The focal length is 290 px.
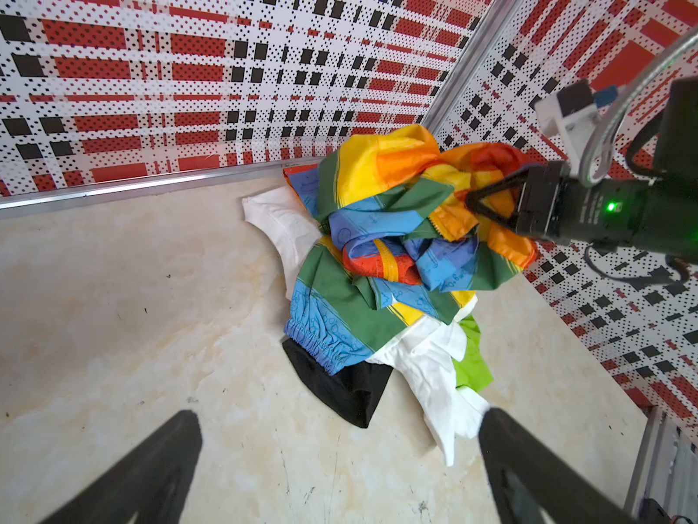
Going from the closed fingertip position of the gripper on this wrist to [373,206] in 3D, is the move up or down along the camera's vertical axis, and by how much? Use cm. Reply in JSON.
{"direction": "up", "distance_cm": 11.5}

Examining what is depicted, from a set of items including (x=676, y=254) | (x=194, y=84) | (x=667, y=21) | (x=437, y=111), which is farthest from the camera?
(x=437, y=111)

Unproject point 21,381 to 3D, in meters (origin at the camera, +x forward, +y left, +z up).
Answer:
(0.261, 0.304, -0.104)

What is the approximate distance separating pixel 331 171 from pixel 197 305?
233mm

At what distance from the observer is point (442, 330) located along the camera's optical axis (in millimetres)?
401

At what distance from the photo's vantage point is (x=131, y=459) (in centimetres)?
7.2

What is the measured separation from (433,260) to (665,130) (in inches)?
8.44

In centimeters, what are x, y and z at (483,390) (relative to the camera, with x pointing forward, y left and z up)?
(45.7, -20.4, -18.3)

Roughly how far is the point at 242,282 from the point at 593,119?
41.9 centimetres

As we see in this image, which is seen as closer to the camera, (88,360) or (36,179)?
(88,360)

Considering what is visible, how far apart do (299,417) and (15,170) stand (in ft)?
1.499

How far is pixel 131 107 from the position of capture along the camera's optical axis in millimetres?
375

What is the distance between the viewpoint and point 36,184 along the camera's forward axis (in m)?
0.374

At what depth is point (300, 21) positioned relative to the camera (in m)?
0.417

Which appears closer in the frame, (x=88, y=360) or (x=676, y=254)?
(x=676, y=254)

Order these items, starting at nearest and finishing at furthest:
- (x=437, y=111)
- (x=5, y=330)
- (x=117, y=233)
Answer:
(x=5, y=330) → (x=117, y=233) → (x=437, y=111)

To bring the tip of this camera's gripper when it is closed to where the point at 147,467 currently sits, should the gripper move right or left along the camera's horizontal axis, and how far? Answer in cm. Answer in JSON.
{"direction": "left", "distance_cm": 4.8}

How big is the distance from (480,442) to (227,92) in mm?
507

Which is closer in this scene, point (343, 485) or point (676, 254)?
point (676, 254)

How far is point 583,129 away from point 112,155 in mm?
578

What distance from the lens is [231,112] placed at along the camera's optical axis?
469mm

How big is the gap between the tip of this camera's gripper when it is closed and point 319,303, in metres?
0.273

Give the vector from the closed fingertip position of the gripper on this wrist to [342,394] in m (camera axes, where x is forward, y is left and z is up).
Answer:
(0.272, 0.004, -0.104)

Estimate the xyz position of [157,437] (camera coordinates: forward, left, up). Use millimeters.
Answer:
(80, 54, -46)

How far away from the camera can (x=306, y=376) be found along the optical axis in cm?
36.2

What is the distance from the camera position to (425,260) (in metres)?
0.370

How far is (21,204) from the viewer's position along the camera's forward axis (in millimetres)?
355
